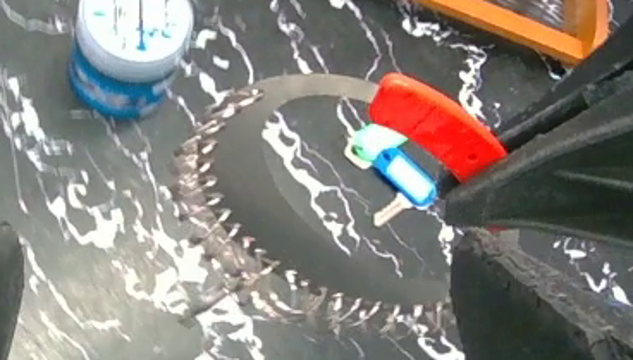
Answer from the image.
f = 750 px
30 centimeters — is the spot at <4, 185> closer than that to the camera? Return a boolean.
false

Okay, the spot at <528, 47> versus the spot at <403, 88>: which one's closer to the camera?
the spot at <403, 88>

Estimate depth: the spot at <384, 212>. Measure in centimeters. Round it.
49 centimeters

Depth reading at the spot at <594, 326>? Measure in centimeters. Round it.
10 centimeters

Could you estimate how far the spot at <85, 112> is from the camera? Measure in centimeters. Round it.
44 centimeters

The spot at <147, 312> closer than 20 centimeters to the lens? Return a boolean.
false

